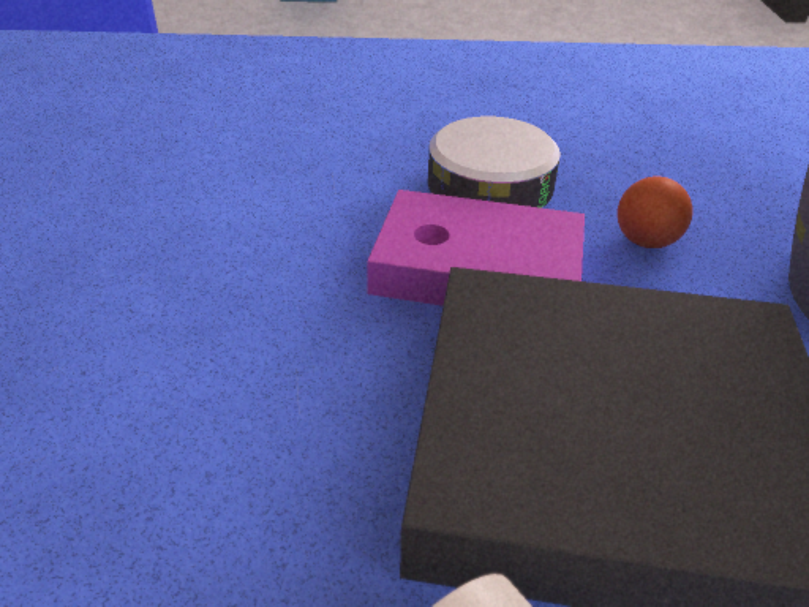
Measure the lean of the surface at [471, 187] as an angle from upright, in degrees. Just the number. 1
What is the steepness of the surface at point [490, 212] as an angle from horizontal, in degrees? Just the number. 0
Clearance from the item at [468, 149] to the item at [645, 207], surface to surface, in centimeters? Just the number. 4.5
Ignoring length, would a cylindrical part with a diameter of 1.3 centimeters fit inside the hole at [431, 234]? yep
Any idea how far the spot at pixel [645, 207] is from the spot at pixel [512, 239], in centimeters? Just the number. 8.0
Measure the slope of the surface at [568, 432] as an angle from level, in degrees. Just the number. 0
